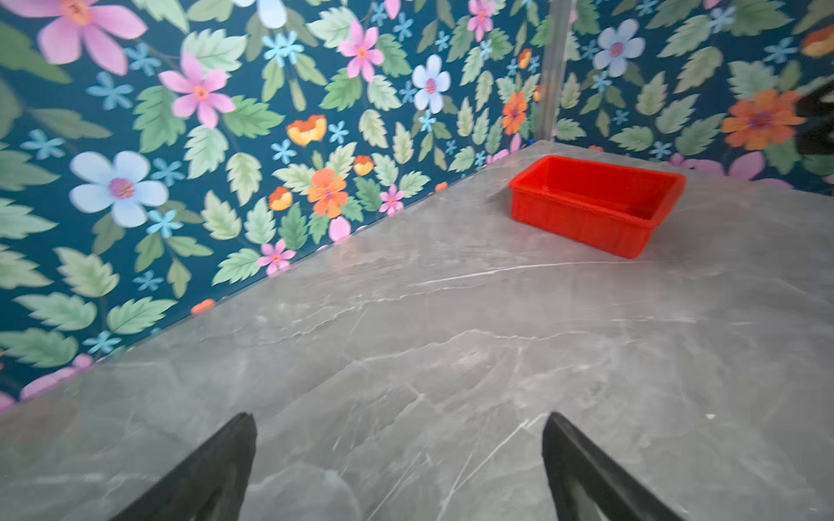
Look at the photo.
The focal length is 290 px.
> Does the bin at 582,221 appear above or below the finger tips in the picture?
above
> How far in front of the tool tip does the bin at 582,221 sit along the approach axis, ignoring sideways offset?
32.5 centimetres
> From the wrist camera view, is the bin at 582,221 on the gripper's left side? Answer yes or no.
no
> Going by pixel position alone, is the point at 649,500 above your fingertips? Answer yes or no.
no
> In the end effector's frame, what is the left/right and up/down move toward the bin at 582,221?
24.5 centimetres right; 5.2 centimetres down
